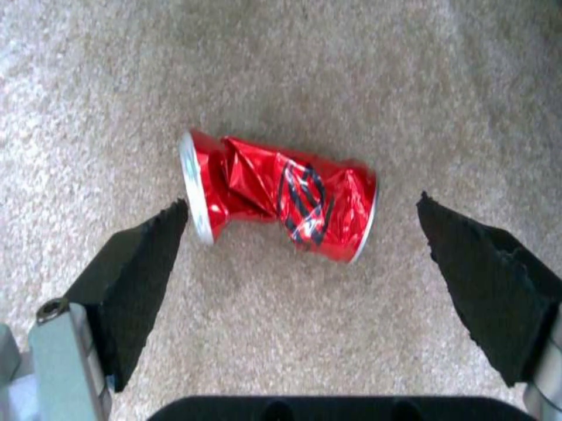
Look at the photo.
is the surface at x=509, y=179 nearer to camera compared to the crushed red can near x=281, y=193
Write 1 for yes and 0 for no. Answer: 0
